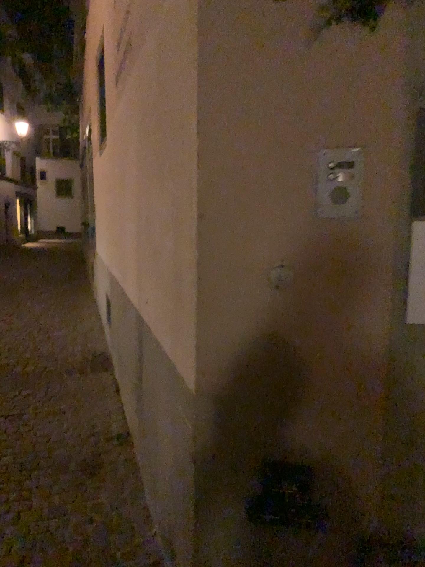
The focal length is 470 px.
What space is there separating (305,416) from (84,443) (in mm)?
2032

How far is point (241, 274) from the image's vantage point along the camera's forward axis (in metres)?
1.35

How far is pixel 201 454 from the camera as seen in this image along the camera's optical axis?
144cm

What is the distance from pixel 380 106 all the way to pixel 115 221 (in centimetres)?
267

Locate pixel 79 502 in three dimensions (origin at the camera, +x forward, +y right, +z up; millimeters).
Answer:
(2375, -660, -1129)

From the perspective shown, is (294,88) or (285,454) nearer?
(294,88)

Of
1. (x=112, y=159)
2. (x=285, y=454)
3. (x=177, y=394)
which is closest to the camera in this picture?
(x=285, y=454)

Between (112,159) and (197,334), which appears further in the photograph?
(112,159)

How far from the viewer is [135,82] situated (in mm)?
2486

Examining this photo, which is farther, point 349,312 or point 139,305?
point 139,305

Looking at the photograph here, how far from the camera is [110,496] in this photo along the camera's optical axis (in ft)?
7.97

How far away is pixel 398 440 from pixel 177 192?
991mm

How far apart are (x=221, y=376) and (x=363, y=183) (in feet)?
2.20

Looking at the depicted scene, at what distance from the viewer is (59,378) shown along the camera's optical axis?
4.10 metres

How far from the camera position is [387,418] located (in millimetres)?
1320

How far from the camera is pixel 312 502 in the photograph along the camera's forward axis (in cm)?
139

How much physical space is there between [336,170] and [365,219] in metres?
0.15

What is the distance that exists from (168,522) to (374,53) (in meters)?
1.82

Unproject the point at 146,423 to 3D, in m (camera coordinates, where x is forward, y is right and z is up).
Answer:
(2.32, -0.32, -0.71)

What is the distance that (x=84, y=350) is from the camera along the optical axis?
4.87 metres

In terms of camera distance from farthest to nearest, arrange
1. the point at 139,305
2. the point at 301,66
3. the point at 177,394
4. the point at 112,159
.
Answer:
the point at 112,159
the point at 139,305
the point at 177,394
the point at 301,66

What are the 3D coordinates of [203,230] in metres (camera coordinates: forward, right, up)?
(1.36, -0.02, 0.13)

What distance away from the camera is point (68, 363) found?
14.7 feet
